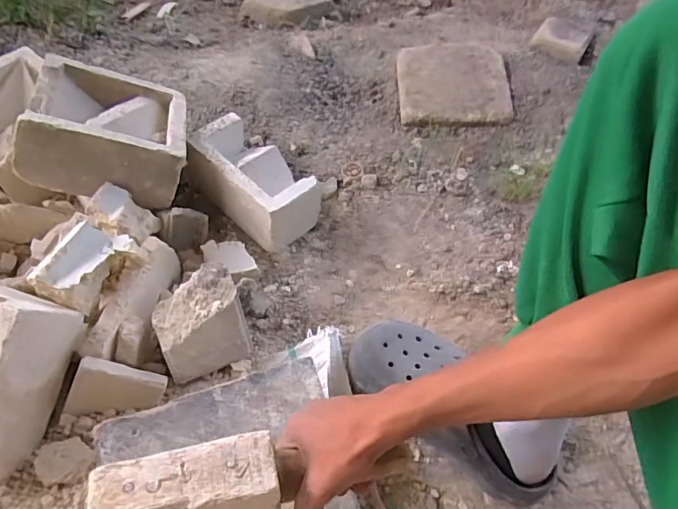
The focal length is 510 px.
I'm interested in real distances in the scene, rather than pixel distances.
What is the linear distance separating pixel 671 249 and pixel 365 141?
0.601m

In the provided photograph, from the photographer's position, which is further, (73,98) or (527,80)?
(527,80)

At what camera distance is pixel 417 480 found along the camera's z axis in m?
0.599

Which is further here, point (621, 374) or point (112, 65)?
point (112, 65)

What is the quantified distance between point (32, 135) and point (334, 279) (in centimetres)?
42.9

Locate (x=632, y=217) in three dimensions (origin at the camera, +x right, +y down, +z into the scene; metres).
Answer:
(0.210, -0.026, 0.364)

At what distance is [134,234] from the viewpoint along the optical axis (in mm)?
677

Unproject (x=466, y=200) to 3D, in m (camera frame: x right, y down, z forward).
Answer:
(0.212, -0.089, 0.844)

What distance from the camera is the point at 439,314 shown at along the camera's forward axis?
723 millimetres

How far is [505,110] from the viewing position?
91.6cm

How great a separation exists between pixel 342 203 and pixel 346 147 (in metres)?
0.125

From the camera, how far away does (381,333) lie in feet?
2.020

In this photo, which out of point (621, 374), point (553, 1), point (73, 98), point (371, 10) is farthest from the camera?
point (371, 10)

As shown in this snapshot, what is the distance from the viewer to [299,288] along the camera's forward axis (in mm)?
742

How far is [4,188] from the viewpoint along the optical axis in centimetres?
76.7

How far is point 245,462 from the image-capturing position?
391 millimetres

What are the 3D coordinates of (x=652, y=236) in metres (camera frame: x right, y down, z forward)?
(0.225, -0.013, 0.365)

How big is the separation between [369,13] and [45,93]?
1.011 m

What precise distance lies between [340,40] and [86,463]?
95.1 centimetres

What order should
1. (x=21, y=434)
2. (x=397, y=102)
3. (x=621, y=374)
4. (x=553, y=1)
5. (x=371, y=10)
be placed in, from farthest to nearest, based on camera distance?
(x=371, y=10)
(x=553, y=1)
(x=397, y=102)
(x=21, y=434)
(x=621, y=374)

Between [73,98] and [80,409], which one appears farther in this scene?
[73,98]

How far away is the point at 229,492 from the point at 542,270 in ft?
1.039

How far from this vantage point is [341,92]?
0.997m
